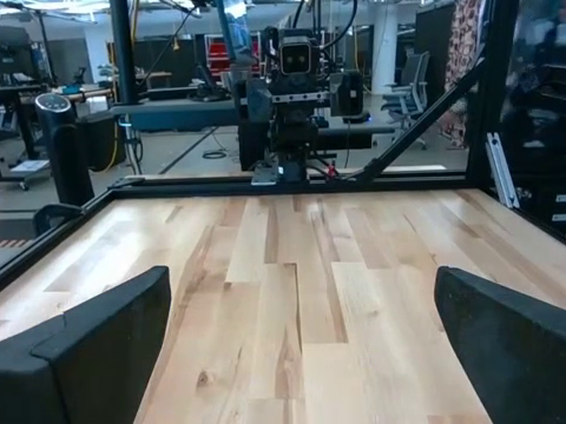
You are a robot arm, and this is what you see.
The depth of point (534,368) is 73 mm.
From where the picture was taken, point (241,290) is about 440 mm away.
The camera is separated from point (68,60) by 4171 mm.
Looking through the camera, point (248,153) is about 932 mm away.
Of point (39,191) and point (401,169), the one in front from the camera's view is point (401,169).
